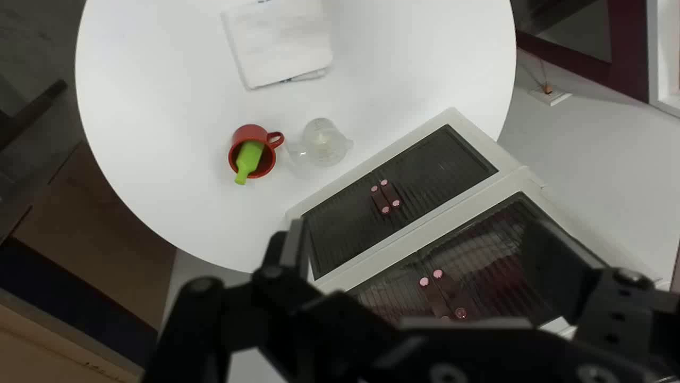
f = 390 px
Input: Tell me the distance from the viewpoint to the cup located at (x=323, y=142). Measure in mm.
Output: 836 mm
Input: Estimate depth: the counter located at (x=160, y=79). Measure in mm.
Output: 731 mm
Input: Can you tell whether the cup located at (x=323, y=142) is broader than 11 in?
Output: no
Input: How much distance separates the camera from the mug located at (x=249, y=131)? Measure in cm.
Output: 79.8 cm
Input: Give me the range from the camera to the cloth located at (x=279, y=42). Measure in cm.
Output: 73.1 cm
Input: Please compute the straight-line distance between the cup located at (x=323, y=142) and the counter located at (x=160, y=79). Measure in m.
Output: 0.336 m
